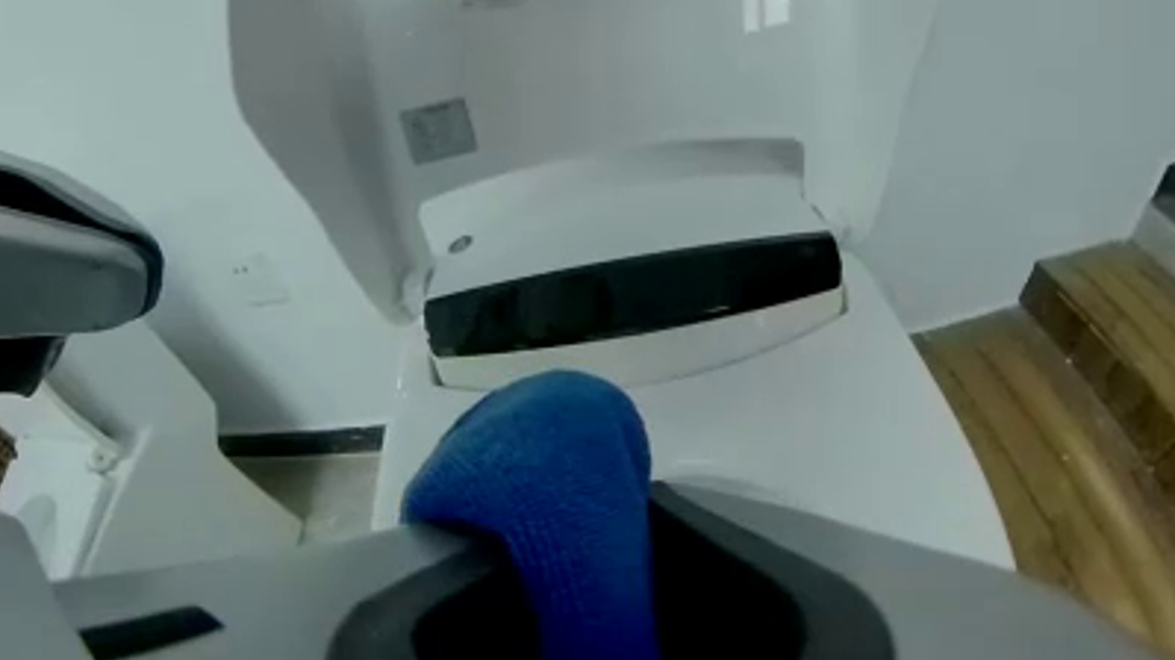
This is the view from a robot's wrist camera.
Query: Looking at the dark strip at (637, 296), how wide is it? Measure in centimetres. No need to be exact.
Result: Maybe 5cm.
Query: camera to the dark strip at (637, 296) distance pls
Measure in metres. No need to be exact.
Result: I'd estimate 0.29m.
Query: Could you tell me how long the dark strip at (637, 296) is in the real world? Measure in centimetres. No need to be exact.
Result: I make the dark strip at (637, 296) about 30cm.
